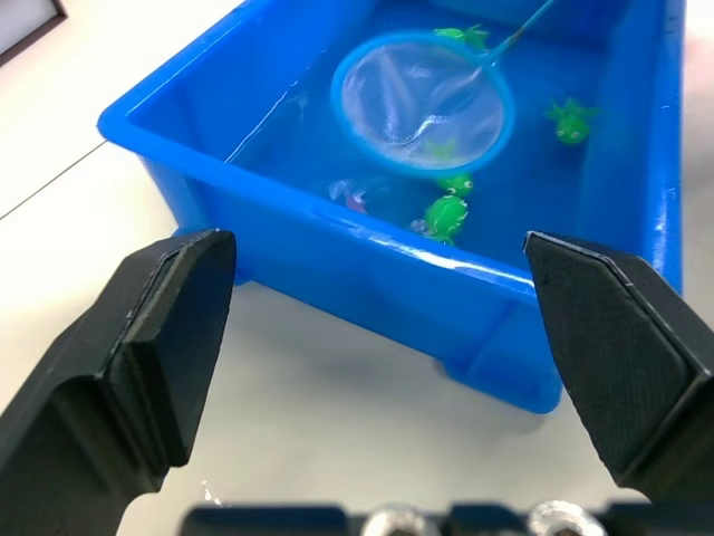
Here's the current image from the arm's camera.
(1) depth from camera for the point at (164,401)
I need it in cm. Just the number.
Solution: 6.2
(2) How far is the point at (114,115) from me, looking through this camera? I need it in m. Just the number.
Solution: 0.159
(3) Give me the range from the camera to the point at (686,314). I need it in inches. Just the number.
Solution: 2.4
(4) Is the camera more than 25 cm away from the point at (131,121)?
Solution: no
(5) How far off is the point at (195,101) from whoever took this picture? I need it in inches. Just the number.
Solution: 7.4
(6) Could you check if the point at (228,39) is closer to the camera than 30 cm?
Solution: yes
